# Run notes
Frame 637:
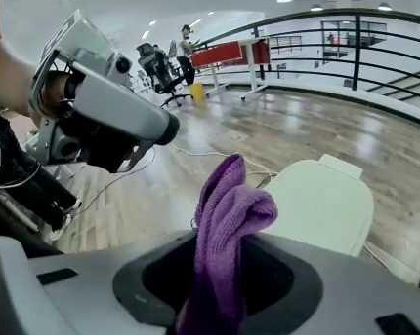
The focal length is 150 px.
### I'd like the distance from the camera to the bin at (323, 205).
It's 22 cm away.

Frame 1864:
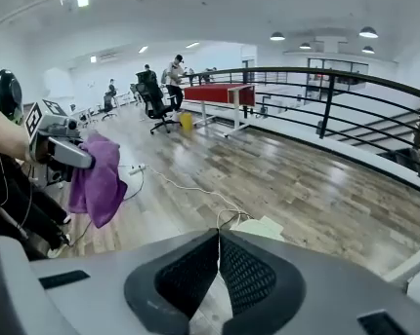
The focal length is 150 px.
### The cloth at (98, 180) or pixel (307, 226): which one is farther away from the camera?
The more distant is pixel (307, 226).

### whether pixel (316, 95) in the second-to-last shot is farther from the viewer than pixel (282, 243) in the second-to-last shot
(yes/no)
Yes.

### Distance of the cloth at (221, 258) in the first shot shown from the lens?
Estimated at 9 cm.

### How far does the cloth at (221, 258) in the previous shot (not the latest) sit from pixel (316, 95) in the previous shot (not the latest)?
They're about 214 cm apart.

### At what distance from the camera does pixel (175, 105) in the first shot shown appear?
Roughly 261 cm.

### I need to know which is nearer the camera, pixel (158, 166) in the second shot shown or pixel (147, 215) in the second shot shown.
Pixel (147, 215) in the second shot shown, by the look of it.

